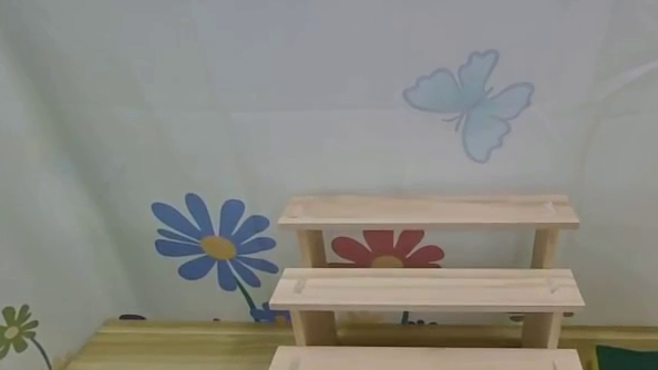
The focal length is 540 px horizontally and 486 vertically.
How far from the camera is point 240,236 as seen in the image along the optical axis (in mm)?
674

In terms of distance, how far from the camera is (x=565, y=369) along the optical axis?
45.6 cm

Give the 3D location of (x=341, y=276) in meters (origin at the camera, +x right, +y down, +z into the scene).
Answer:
(0.012, 0.101, 0.543)

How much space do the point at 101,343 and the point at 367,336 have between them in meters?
0.364

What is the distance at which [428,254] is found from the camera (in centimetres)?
64.6

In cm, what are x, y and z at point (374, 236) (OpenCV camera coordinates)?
(5.3, 6.7, 64.3)

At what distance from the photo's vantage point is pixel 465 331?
2.286ft

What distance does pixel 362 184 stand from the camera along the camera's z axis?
0.606 metres

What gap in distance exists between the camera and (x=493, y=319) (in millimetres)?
699

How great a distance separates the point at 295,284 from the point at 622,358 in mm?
392

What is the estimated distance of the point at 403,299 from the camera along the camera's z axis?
19.71 inches

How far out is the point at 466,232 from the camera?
623mm

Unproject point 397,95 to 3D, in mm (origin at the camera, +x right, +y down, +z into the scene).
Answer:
(68, -96, 554)

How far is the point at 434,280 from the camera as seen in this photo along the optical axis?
0.518 meters
